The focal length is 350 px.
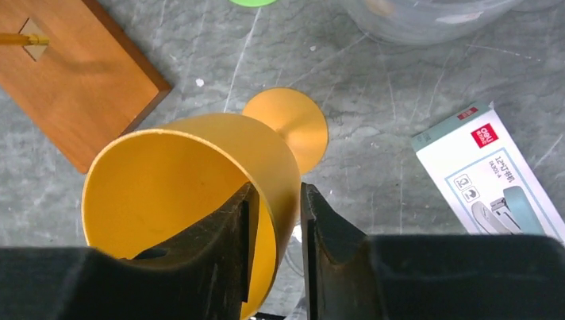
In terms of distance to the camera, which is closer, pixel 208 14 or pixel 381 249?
pixel 381 249

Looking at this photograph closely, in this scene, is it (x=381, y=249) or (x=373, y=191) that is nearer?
(x=381, y=249)

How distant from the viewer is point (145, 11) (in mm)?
276

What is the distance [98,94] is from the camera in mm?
288

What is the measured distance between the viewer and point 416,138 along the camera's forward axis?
247 millimetres

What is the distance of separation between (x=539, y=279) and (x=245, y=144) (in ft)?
0.34

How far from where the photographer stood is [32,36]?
27.9cm

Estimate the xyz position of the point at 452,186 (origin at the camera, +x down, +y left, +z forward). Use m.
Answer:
(0.018, -0.115, 0.228)

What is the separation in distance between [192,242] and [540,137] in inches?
10.02

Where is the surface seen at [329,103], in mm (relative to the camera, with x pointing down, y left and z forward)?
(-44, -37, 264)

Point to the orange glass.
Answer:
(164, 175)

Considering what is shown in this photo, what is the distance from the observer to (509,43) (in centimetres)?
22.2

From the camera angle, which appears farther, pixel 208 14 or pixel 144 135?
pixel 208 14

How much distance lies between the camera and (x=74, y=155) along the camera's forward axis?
0.31 metres

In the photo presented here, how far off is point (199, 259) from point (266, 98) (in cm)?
21.3

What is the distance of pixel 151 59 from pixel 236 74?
0.08 metres

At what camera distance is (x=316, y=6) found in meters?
0.24

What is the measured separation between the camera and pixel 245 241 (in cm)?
13.0
